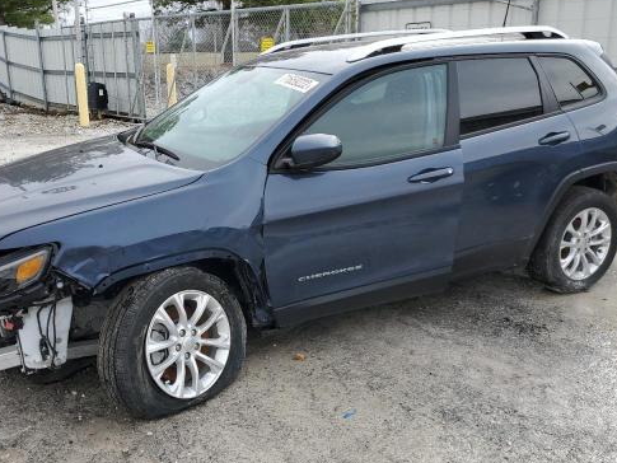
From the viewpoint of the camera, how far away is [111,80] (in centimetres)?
1470

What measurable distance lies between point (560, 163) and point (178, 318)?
2.66 metres

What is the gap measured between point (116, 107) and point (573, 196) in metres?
12.2

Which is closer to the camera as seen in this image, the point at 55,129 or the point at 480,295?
the point at 480,295

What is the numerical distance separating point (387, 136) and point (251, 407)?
1.65 meters

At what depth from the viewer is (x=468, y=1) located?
368 inches

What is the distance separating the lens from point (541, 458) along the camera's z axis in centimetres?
297

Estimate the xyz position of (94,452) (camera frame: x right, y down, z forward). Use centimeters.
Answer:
(-96, 99, 293)

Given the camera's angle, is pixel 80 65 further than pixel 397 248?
Yes

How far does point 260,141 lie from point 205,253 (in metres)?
0.67

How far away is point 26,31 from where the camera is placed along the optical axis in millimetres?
17373

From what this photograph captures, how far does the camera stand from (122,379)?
2966 mm

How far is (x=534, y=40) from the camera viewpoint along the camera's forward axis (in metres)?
4.51

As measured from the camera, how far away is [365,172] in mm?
3582

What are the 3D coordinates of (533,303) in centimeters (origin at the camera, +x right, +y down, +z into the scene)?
(155, 49, 466)

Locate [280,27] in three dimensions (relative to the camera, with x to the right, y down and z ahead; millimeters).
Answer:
(-484, -3512, 11325)

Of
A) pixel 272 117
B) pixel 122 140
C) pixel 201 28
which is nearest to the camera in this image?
pixel 272 117

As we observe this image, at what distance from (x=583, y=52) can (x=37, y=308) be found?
3888 millimetres

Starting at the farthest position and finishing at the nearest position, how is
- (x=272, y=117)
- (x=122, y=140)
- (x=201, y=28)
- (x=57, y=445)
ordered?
1. (x=201, y=28)
2. (x=122, y=140)
3. (x=272, y=117)
4. (x=57, y=445)

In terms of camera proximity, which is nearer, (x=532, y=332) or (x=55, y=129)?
(x=532, y=332)

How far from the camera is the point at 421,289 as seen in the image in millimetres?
3938

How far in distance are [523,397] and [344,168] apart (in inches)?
58.8

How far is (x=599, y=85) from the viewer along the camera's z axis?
4.64m
